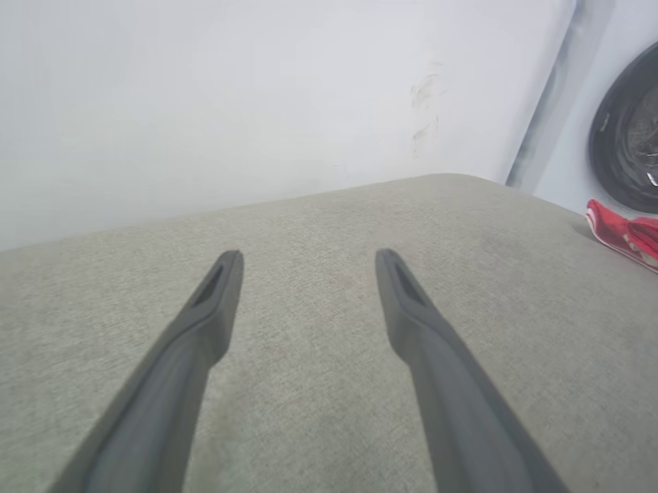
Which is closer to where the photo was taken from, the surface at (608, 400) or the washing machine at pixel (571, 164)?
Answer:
surface at (608, 400)
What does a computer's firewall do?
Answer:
It monitors network traffic and blocks connections that its rules don't allow.
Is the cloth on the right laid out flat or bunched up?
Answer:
The cloth is bunched up.
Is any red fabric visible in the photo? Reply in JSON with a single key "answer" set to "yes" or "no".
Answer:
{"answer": "yes"}
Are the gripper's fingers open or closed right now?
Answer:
The gripper is open, with a wide gap between its two fingers.
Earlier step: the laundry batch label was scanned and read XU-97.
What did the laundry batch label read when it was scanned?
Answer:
It read XU-97.
